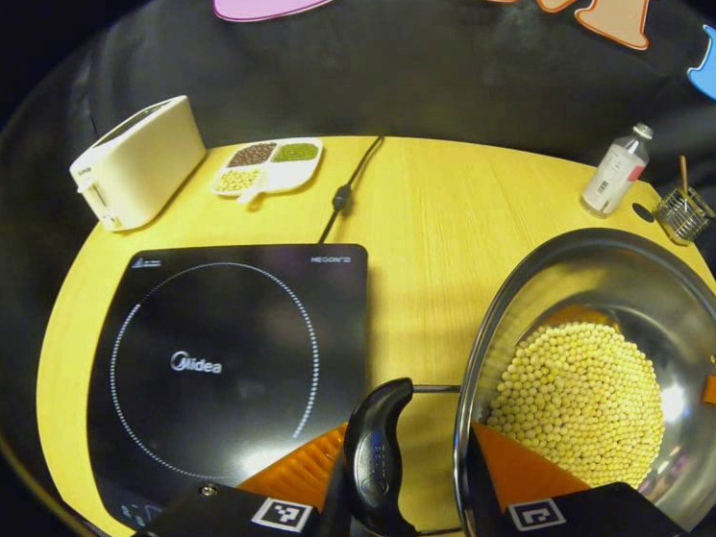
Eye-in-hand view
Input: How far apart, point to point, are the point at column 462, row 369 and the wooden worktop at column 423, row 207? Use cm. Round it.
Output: approx. 23 cm
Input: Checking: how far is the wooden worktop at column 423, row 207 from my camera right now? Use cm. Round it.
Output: approx. 37 cm
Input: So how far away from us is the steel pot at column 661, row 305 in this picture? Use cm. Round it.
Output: approx. 15 cm
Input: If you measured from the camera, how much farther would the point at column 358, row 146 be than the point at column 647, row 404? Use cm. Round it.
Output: approx. 33 cm
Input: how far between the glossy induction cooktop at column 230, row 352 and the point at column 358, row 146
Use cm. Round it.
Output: approx. 40 cm
